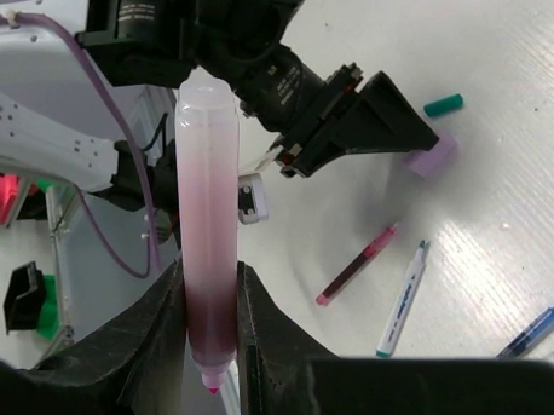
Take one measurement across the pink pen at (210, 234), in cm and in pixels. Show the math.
Physical size ≈ 1.3 cm
Opposite edges: (182, 234), (236, 234)
Size in pixels = 236 - 182 = 54 px
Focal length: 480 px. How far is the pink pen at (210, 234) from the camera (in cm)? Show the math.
Distance from the camera = focal length * physical size / size in pixels = 480 * 1.3 / 54 = 11.6 cm
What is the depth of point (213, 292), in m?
0.123
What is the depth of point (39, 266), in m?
1.498
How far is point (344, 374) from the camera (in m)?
0.034
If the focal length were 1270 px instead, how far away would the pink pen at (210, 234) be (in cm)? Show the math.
Distance from the camera = focal length * physical size / size in pixels = 1270 * 1.3 / 54 = 30.6 cm
